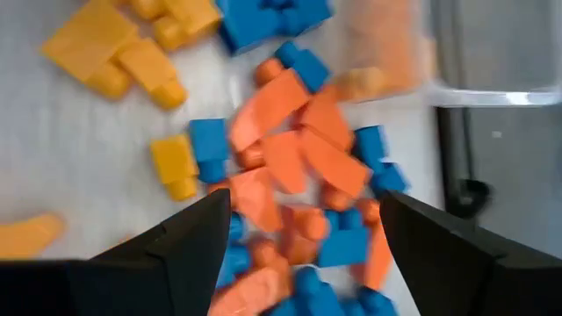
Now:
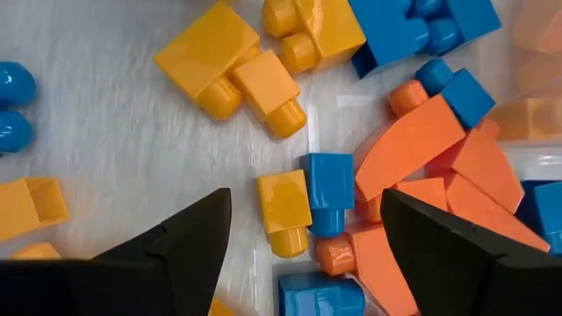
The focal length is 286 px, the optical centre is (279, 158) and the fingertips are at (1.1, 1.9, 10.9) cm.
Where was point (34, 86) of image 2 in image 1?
out of view
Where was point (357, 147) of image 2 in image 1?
[232, 112]
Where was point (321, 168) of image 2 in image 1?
[202, 130]
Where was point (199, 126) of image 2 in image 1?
[95, 106]
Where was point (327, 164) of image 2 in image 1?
[206, 127]
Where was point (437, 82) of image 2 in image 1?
[291, 58]
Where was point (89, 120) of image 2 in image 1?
out of view
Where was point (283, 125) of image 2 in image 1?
[166, 99]
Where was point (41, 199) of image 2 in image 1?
out of view
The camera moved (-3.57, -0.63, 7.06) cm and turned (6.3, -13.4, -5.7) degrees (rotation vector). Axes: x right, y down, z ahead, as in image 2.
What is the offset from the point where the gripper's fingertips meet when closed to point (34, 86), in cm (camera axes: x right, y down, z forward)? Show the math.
Same point in image 1: out of view, so can't triangulate
Estimated depth ≈ 19.1 cm
Right of the camera ≈ -16.6 cm
Down from the camera ≈ -4.9 cm
From the fingertips = (right, down, depth) - fingertips = (-16.6, -4.9, 19.1) - (1.1, 1.9, 10.9) = (-17.7, -6.8, 8.2) cm
Between the fingers? no
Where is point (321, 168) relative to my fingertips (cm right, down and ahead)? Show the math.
Same point in image 1: (202, 130)
Lens distortion: small
Without the rotation = (202, 130) rotated by (-6.3, 13.4, 5.7) degrees = (272, 158)
Shift in x = 272 - 321 = -49 px
Pixels from centre = 272 - 279 = -7 px
Depth = (focal length * move right - pixels from centre * move ahead) / shift = (286 * (-3.57) - (-7) * 7.06) / (-49) = (-1021.02 - (-49.42)) / (-49) = -971.6 / (-49) = 19.8 cm
Right of the camera = (x - centre x) * depth / focal length = (321 - 279) * 19.8 / 286 = 2.9 cm
Down from the camera = (y - centre y) * depth / focal length = (168 - 158) * 19.8 / 286 = 0.7 cm
From the fingertips = (right, down, depth) - fingertips = (2.9, 0.7, 19.8) - (1.1, 1.9, 10.9) = (1.8, -1.2, 8.9) cm
Between the fingers? no
